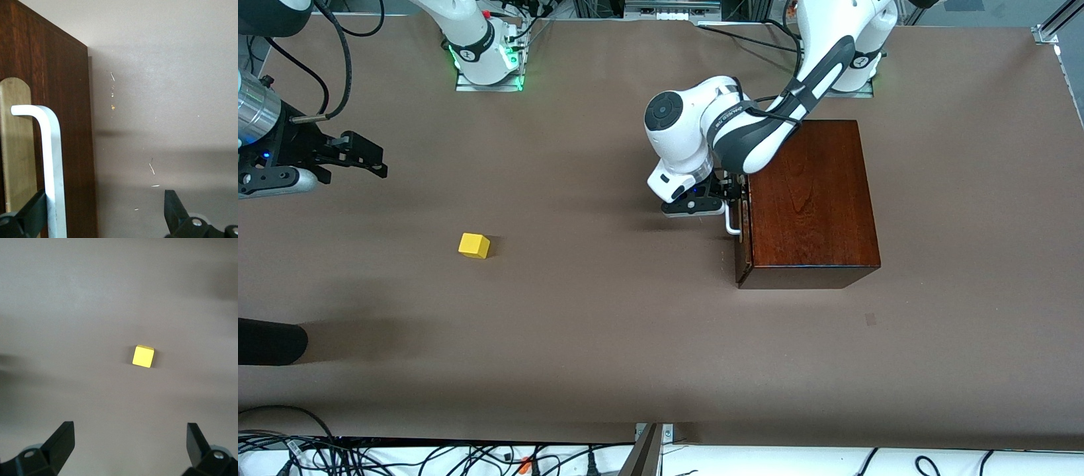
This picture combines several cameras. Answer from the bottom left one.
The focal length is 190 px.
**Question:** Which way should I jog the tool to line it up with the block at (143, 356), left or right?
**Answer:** Right.

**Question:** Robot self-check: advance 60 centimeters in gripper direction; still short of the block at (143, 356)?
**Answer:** No.

